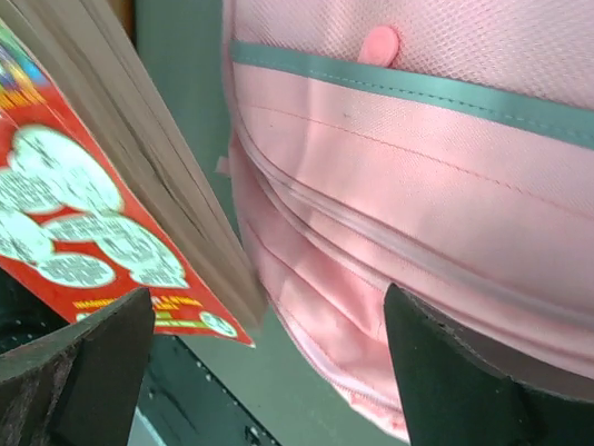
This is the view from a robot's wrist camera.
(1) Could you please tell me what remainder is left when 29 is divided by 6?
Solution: The remainder is 5.
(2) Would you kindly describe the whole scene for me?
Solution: A pink fabric item with teal trim and a zip fills much of the right side, and a thick book with a red cover and pale cloud-like shapes sits on the left. Two dark gripper fingers reach in from the bottom edge. Some dark fabric with a zip is partly visible at the lower left.
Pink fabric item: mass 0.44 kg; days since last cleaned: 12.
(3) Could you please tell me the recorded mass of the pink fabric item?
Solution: The recorded mass of the pink fabric item is 0.44 kg.
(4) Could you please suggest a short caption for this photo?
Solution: Gripper near pink fabric and a red book
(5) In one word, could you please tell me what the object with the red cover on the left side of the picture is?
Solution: Book
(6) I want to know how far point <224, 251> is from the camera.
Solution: 212 millimeters
